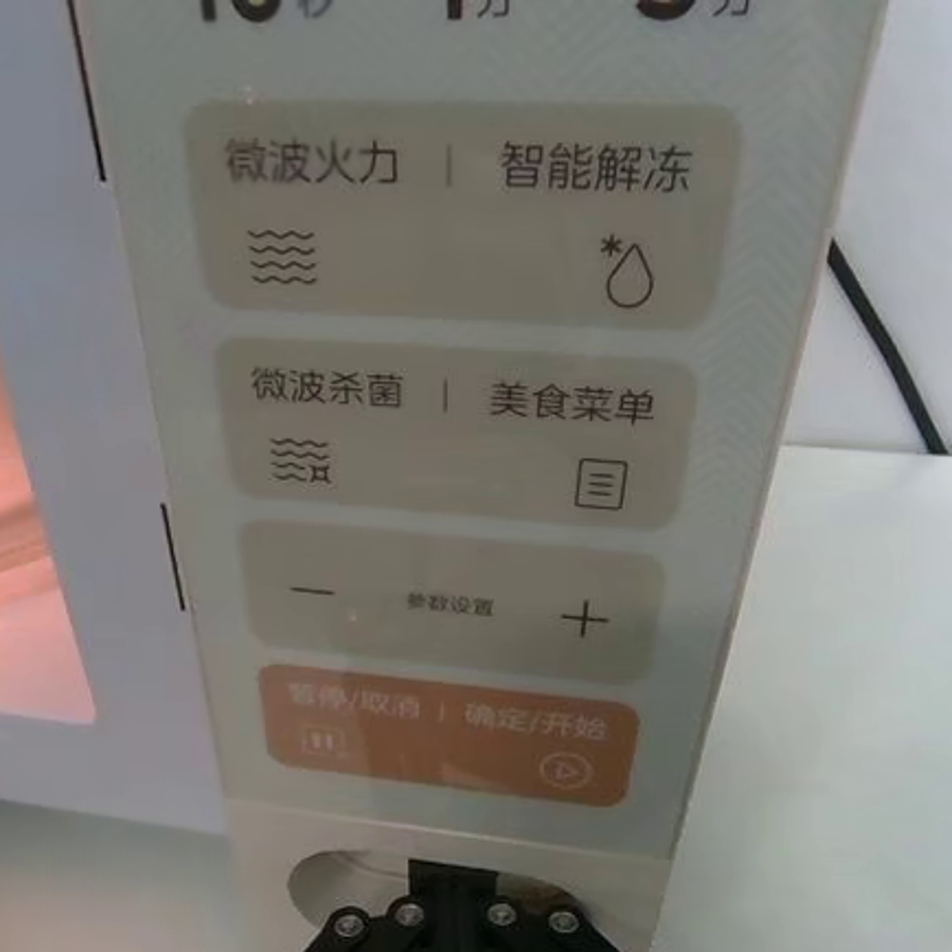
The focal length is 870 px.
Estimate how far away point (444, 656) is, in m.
0.128
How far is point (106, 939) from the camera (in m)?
0.204
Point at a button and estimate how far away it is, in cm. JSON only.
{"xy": [560, 613], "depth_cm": 12.0}
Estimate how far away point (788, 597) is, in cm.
31.6
